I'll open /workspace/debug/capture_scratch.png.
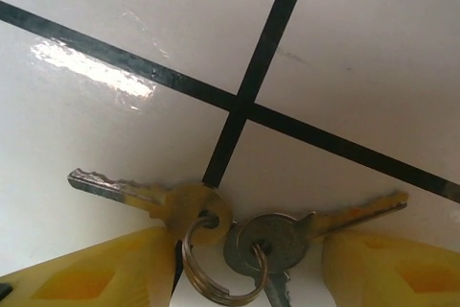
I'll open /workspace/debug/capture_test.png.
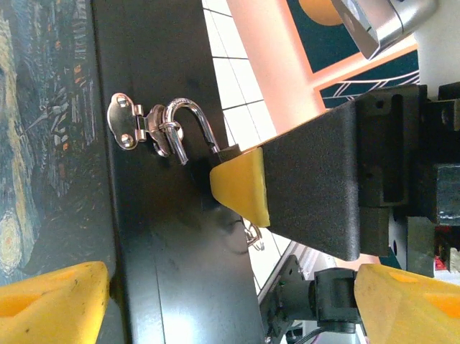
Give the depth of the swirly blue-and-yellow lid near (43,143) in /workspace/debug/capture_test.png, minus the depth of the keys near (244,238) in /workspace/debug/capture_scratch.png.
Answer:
3 cm.
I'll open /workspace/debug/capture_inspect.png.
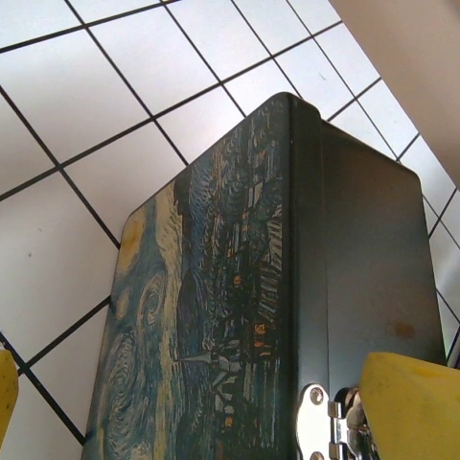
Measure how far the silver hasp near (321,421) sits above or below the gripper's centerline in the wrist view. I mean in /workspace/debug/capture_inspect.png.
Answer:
Down by 2 cm.
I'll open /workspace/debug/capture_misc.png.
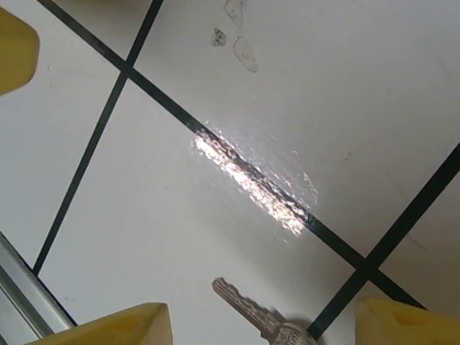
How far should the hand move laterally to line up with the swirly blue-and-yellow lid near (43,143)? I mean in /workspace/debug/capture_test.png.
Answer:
Left by 8 cm.
